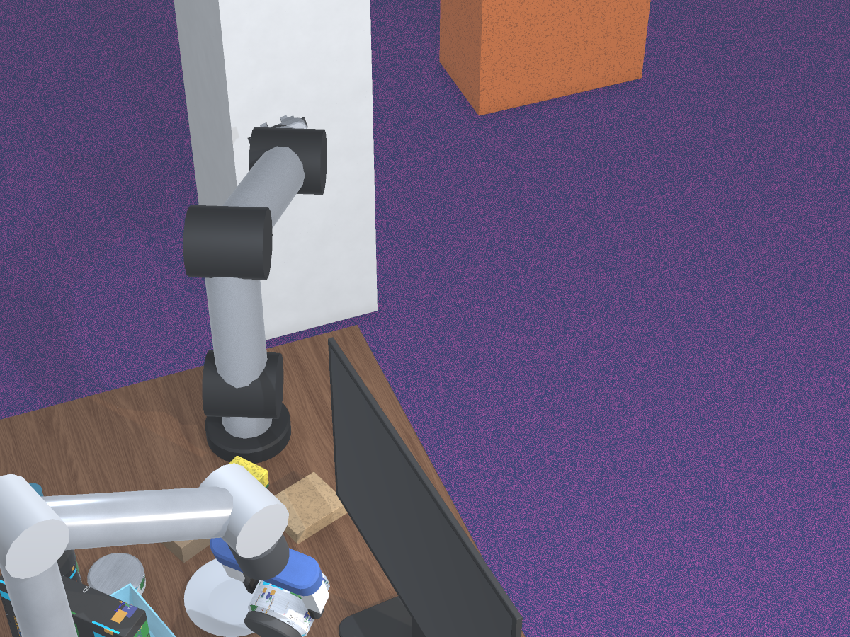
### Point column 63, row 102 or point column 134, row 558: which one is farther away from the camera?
point column 63, row 102

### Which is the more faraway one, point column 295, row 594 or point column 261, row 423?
point column 261, row 423

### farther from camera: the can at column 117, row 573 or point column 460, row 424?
point column 460, row 424

